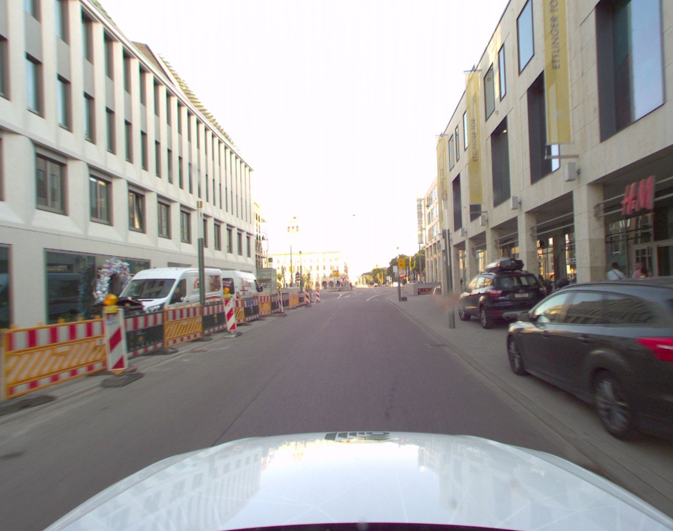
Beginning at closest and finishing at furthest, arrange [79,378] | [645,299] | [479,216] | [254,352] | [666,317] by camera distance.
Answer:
[666,317]
[645,299]
[79,378]
[254,352]
[479,216]

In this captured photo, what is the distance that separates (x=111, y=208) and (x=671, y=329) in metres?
19.7

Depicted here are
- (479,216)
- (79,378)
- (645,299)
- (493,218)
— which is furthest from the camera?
(479,216)

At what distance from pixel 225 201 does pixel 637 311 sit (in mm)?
30611

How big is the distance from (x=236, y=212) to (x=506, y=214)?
22217 millimetres

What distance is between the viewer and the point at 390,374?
267 inches

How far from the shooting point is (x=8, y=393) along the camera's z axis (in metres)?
5.63

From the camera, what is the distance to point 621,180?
38.8 ft

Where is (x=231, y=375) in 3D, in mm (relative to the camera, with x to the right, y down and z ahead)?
(-1867, 1943, 7142)

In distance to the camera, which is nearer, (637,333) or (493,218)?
(637,333)

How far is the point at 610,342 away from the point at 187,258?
2378 centimetres

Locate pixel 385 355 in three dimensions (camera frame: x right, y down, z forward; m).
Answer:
(1.08, 1.96, 8.73)

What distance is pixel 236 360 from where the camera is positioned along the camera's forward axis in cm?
857

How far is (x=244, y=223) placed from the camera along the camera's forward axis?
36425mm

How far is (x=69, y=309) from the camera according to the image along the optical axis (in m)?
18.0

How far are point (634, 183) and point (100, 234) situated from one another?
19664 mm

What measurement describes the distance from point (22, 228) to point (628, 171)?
18222mm

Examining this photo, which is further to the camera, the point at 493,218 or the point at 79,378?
the point at 493,218

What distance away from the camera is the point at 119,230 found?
18128mm

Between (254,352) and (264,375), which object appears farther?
(254,352)

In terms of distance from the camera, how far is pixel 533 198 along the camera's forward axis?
644 inches

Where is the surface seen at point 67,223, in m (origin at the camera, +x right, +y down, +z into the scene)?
(-9.91, -1.52, 15.20)

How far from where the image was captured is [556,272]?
27.1m
